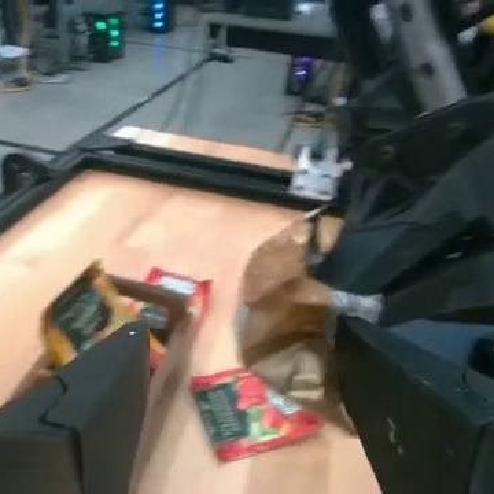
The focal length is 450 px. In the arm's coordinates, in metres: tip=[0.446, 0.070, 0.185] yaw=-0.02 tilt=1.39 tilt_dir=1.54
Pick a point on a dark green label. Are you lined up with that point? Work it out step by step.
Dark green label: pixel (225, 419)
Spot straight below the gripper: below the image
Offset right in the image ≈ 0.023 m
Offset up in the image ≈ 0.113 m
Image right, in the arm's axes = (cos(yaw), sin(yaw)) = (cos(-0.02), sin(-0.02)) = (1.000, -0.020)
Image up, in the arm's axes = (-sin(yaw), cos(yaw)) = (0.020, 1.000)
Move = offset right × image right + offset up × image up = 0.023 × (1.000, -0.020) + 0.113 × (0.020, 1.000) = (0.025, 0.113) m
Goal = tip + move = (0.446, 0.070) + (0.025, 0.113) = (0.471, 0.183) m
Distance to move = √(0.025² + 0.113²) = 0.116 m
Lined up (within 0.02 m)? 0.116 ≥ 0.02, so no
